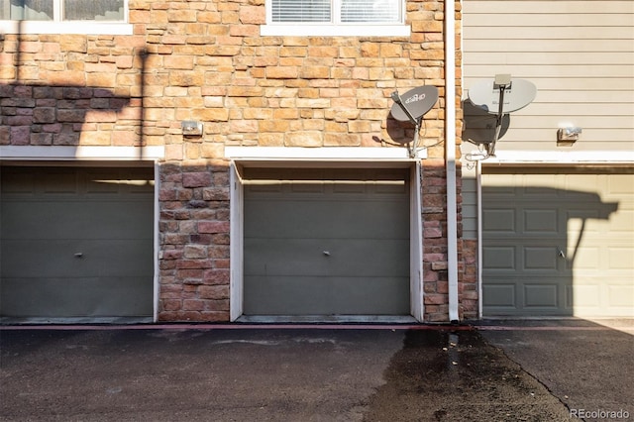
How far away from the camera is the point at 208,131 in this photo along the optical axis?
5.73 m

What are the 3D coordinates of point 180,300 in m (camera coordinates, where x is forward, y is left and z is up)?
(5.73, 1.85, -1.22)

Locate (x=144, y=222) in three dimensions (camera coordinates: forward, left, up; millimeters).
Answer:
(6141, 2519, -166)

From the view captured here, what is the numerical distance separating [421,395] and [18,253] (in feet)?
19.4

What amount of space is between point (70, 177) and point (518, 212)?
660 centimetres

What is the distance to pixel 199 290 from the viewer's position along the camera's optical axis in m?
5.73

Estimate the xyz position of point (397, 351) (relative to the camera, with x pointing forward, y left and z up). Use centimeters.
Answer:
(469, -90, -156)

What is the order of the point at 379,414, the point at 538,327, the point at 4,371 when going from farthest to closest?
the point at 538,327
the point at 4,371
the point at 379,414

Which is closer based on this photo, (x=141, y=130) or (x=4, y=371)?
(x=4, y=371)

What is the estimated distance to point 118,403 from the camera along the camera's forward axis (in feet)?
11.3

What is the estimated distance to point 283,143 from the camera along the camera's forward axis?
18.9 ft

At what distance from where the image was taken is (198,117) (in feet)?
18.8

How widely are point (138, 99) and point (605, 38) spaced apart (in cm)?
667

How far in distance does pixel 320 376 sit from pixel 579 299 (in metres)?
4.50

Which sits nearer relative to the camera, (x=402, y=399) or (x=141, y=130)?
(x=402, y=399)

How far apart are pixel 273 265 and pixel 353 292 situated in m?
1.22

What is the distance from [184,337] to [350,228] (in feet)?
8.78

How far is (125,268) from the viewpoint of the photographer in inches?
241

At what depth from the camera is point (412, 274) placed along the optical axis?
6.07 meters

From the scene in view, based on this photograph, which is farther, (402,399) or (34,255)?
(34,255)

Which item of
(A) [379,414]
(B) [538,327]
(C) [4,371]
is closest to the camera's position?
(A) [379,414]

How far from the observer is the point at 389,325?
223 inches

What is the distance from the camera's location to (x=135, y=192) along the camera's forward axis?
6.14 metres
